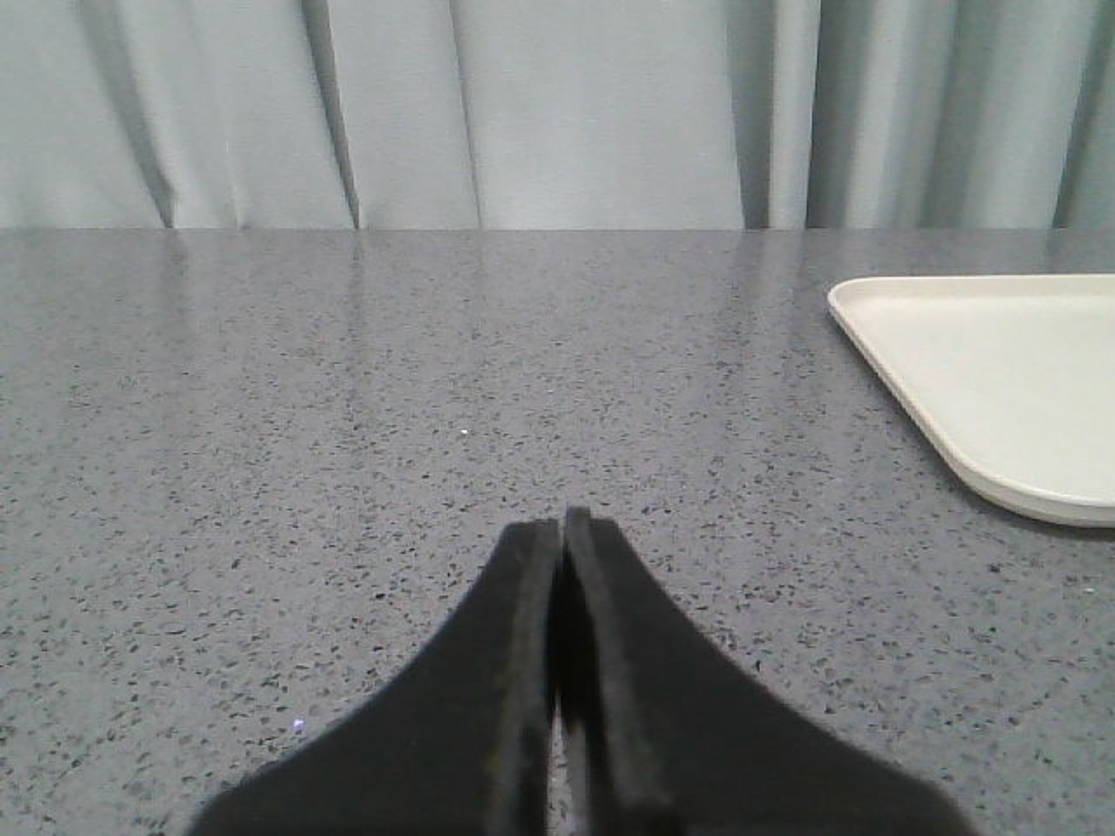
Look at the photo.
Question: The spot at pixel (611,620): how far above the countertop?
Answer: It's 3.7 inches up.

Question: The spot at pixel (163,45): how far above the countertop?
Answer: It's 4.9 inches up.

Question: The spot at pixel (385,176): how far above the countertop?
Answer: Its height is 1.6 inches.

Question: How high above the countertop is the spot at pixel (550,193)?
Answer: It's 1.0 inches up.

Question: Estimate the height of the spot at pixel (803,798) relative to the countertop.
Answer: It's 4.0 inches up.

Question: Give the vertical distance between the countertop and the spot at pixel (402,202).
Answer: Its height is 0.8 inches.

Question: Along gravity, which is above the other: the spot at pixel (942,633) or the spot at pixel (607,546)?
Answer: It's the spot at pixel (607,546).

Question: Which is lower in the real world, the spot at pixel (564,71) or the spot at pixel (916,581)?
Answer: It's the spot at pixel (916,581).

